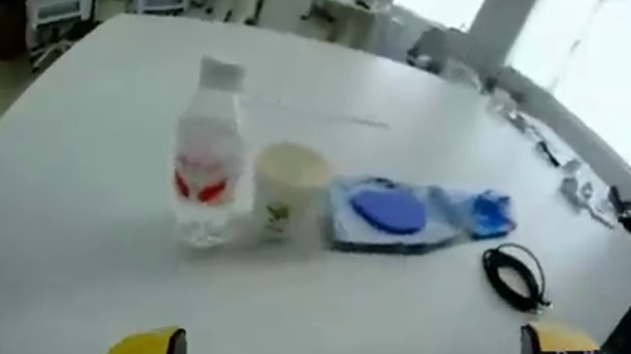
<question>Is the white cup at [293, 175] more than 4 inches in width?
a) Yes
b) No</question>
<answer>b</answer>
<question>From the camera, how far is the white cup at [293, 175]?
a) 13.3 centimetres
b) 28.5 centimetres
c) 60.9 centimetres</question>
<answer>b</answer>
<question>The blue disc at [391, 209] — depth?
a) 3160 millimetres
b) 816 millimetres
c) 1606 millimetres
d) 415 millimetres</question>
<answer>d</answer>
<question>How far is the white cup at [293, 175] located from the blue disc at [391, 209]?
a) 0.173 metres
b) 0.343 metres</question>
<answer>a</answer>
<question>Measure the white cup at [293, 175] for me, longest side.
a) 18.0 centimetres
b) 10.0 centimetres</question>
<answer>b</answer>
